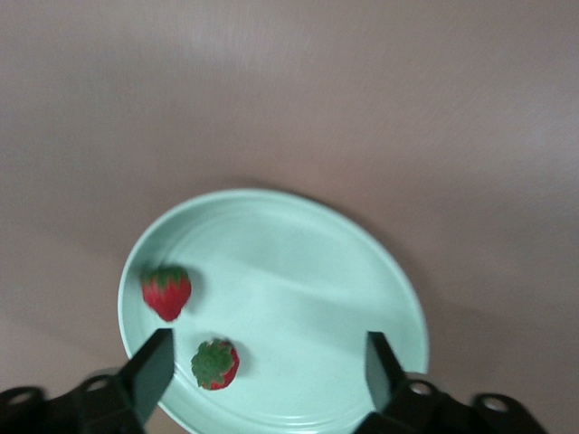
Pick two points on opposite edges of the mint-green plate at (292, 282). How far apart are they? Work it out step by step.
Physical size: about 19.2 cm
Opposite edges: (118, 311), (421, 311)
Apparent size = 421 - 118 = 303 px
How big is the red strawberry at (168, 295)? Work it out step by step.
Physical size: about 3.4 cm
Opposite edges: (159, 269), (176, 316)
Apparent size = sqrt((176 - 159)^2 + (316 - 269)^2) = 50 px
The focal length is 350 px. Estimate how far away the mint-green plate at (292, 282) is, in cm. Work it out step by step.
Depth = focal length * physical size / apparent size = 350 * 19.2 / 303 = 22.2 cm
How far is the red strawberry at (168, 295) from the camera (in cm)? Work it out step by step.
Depth = focal length * physical size / apparent size = 350 * 3.4 / 50 = 23.8 cm
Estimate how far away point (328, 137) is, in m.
0.202
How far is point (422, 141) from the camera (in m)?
0.192
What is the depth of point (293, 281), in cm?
22.6
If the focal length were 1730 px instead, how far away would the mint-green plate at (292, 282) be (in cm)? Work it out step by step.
Depth = focal length * physical size / apparent size = 1730 * 19.2 / 303 = 109.6 cm
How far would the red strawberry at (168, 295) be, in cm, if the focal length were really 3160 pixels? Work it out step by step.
Depth = focal length * physical size / apparent size = 3160 * 3.4 / 50 = 214.9 cm
